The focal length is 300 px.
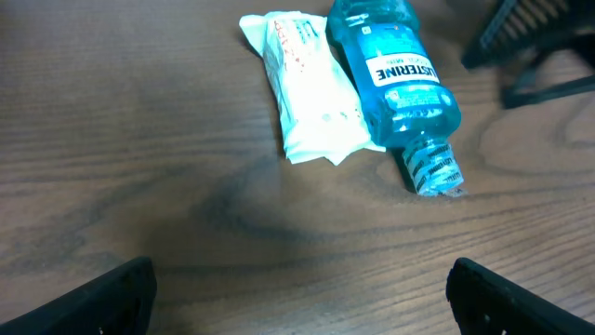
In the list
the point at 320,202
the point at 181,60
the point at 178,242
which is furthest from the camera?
the point at 181,60

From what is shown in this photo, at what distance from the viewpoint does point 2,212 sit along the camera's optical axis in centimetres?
17.5

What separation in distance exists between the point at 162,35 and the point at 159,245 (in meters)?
0.166

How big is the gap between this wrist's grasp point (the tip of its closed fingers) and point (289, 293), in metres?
0.101

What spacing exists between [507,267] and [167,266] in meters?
0.234

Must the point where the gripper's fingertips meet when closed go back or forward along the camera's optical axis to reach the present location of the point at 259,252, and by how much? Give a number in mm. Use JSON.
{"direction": "forward", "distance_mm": 97}

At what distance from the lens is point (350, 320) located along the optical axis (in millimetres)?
187

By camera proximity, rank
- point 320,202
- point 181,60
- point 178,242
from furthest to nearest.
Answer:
point 181,60 > point 320,202 > point 178,242

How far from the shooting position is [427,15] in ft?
1.011

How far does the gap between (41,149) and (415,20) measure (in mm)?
285

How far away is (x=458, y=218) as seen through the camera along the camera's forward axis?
22.7 centimetres

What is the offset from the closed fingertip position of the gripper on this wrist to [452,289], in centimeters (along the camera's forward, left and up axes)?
(-0.5, -4.7, -0.3)

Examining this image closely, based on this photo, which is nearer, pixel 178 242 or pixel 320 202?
pixel 178 242

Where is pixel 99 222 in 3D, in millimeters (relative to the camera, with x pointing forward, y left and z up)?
(182, 121, -33)

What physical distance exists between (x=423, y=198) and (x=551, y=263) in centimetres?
10.9

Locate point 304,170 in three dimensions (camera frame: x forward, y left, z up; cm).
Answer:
(21.9, -0.4, -0.2)

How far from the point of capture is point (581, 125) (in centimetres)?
28.7

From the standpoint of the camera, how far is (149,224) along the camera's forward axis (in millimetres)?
187

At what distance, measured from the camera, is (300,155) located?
0.212m

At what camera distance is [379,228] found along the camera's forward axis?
0.213 meters

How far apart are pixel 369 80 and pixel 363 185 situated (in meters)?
0.076

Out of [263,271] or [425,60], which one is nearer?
[263,271]

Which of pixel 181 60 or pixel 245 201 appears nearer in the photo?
pixel 245 201

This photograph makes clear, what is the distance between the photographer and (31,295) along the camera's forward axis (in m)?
0.163

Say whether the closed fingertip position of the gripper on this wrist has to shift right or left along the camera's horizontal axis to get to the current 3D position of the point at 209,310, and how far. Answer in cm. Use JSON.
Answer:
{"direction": "left", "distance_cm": 5.1}

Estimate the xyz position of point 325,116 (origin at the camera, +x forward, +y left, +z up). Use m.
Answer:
(0.206, -0.018, 0.035)

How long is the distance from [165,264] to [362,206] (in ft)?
0.441
